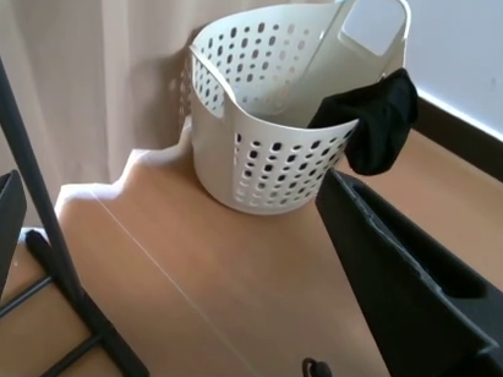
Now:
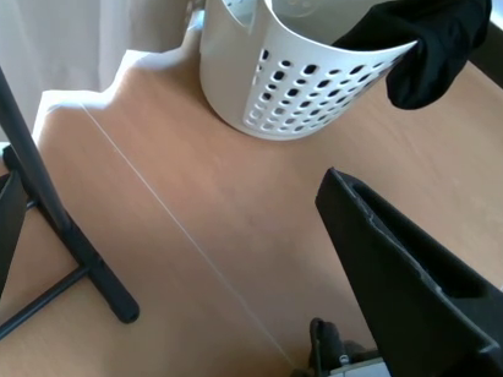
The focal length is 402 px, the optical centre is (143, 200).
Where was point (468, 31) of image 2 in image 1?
[399, 110]
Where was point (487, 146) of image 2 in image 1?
[464, 211]
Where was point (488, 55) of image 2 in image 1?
[446, 135]
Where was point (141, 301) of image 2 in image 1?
[150, 368]
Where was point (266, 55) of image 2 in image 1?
[239, 138]
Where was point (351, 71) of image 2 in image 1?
[312, 146]
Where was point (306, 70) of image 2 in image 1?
[274, 147]
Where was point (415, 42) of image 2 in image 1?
[357, 120]
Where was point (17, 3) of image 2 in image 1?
[42, 114]
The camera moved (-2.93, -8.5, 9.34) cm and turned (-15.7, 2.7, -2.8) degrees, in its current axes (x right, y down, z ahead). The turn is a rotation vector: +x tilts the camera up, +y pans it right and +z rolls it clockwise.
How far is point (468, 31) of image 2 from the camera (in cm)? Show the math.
In image 1: (399, 110)
Lens distortion: small
Without the rotation = (399, 110) rotated by (15.7, -2.7, 2.8) degrees = (404, 2)
Shift in x = 404 - 468 = -64 px
Pixels from centre = 404 - 143 = 261 px
Depth = (focal length * move right - pixels from centre * move ahead) / shift = (402 * (-2.93) - 261 * 9.34) / (-64) = (-1177.86 - 2437.74) / (-64) = -3615.6 / (-64) = 56.5 cm
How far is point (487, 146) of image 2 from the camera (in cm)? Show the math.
In image 1: (464, 211)
Lens distortion: too large to triangulate
Estimated depth: about 88.9 cm
